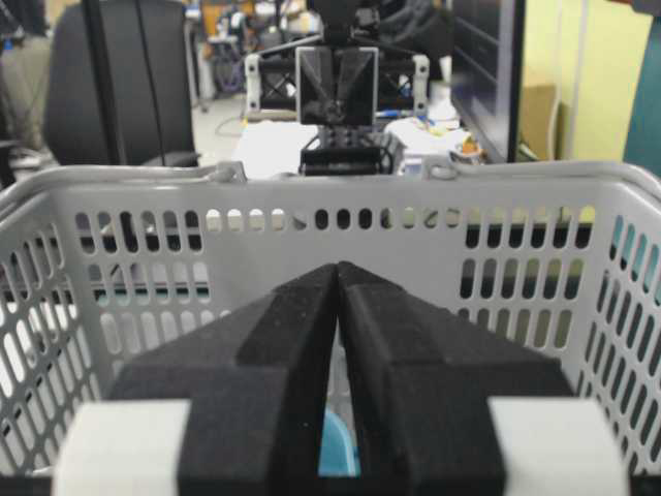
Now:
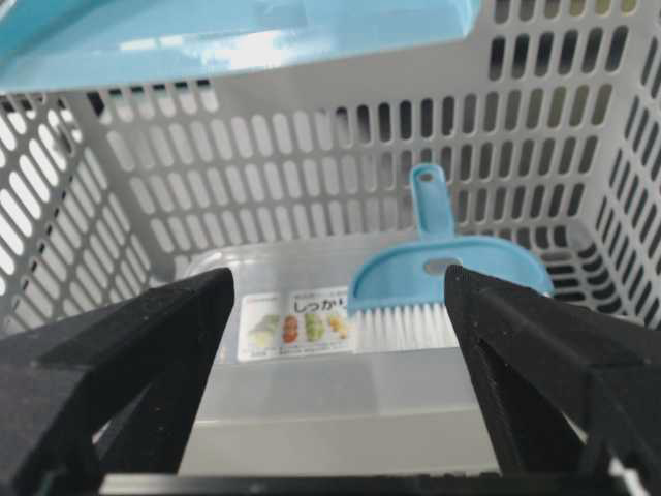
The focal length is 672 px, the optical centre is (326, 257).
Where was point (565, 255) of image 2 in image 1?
hidden
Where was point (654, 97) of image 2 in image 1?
[609, 323]
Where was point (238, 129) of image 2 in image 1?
hidden
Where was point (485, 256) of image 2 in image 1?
hidden
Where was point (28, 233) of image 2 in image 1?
[8, 395]
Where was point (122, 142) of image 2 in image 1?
[113, 324]
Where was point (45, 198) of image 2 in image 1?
[31, 365]
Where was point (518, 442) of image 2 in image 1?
on the gripper
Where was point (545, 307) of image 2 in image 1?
on the gripper
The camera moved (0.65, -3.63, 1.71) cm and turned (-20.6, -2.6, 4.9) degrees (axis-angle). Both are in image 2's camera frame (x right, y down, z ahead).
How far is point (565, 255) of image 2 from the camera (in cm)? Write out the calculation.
Match in image 1: hidden, so can't triangulate
Estimated depth: about 52.4 cm
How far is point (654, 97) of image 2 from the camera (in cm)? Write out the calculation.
Match in image 1: (609, 323)
Lens distortion: small
Corrected for the turn = (609, 323) rotated by (20.6, 2.6, -4.9) degrees = (651, 48)
Parallax in y = 48 - 97 = -49 px
Pixels from centre = 48 - 257 = -209 px
Depth = (focal length * move down - pixels from centre * move ahead) / parallax = (672 * (-3.63) - (-209) * 1.71) / (-49) = (-2439.36 - (-357.39)) / (-49) = -2081.97 / (-49) = 42.5 cm
